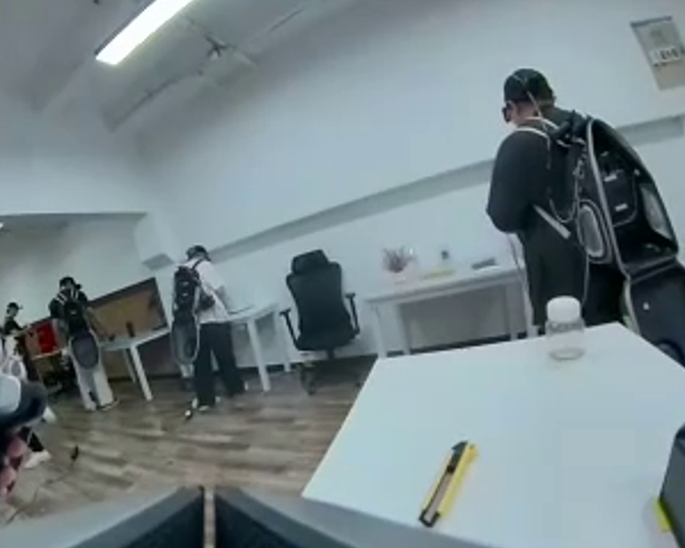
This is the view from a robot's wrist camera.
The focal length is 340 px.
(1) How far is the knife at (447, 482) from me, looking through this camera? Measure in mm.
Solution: 388
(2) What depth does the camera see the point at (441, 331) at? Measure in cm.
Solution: 313
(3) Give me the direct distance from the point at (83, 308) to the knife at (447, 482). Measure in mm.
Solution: 3506
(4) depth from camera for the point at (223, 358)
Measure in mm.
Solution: 2950
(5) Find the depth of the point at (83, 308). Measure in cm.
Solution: 270
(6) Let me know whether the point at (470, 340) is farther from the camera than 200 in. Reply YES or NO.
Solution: NO.
